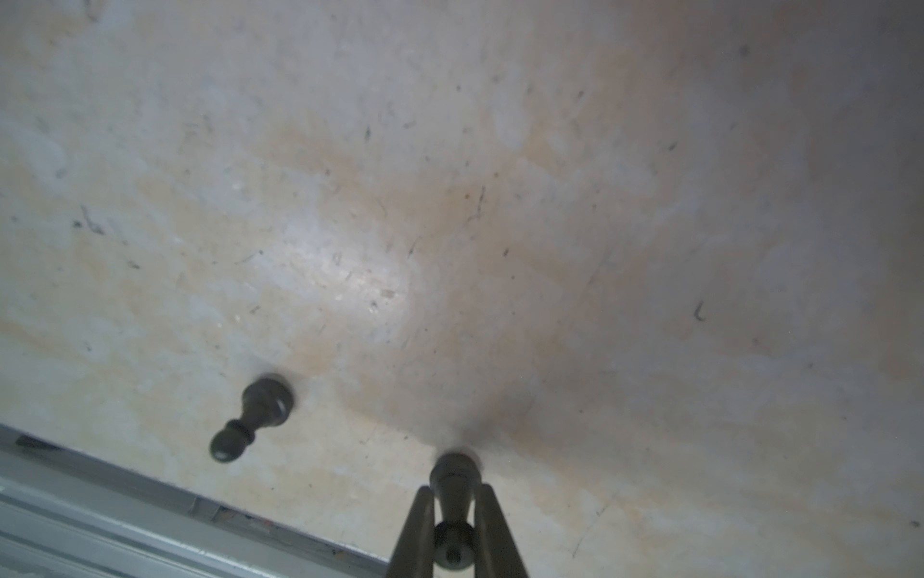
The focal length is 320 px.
The left/right gap between the gripper fingers and the held pawn at 452,476 measures 0.2 centimeters left.
